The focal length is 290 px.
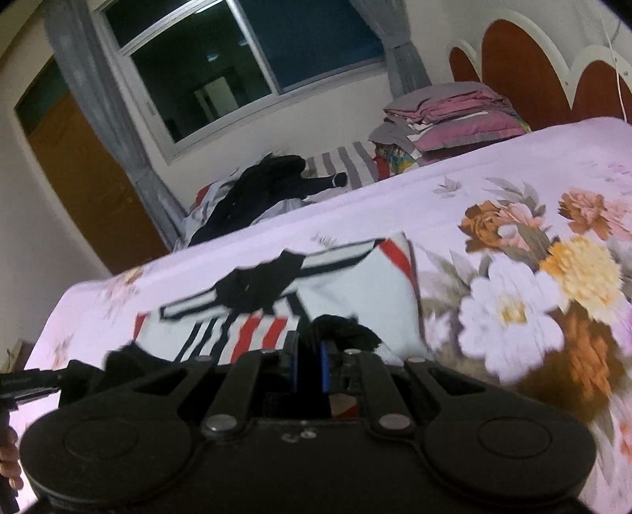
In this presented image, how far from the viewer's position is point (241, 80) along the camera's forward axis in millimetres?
1605

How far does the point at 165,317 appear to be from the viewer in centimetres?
47.6

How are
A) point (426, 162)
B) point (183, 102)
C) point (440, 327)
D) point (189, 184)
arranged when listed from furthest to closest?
point (189, 184)
point (183, 102)
point (426, 162)
point (440, 327)

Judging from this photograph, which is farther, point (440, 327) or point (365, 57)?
point (365, 57)

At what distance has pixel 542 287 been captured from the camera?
0.814ft

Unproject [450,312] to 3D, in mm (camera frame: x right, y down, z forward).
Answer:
(151, 46, 290)

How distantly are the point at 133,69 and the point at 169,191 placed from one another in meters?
0.998

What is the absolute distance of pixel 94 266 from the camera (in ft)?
7.604

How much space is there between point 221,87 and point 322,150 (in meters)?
0.819

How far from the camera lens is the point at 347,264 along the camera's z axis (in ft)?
1.325

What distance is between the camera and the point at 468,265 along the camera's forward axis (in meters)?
0.323

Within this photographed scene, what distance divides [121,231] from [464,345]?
8.521 ft

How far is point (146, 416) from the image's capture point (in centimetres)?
5.3

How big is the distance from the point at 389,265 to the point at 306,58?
179.1 cm

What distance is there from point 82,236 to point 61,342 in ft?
7.227

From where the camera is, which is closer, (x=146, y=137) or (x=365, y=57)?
(x=365, y=57)

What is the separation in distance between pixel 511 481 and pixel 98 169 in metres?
2.583

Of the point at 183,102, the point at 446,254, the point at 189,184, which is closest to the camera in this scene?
the point at 446,254

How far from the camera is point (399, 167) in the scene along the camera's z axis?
1.051 metres

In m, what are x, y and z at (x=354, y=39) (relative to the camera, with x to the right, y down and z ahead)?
(0.285, -1.461, 1.434)

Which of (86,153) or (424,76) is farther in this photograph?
(86,153)

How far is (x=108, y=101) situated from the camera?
1385 millimetres

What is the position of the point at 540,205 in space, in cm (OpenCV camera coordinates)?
(33.9, -9.5, 32.7)
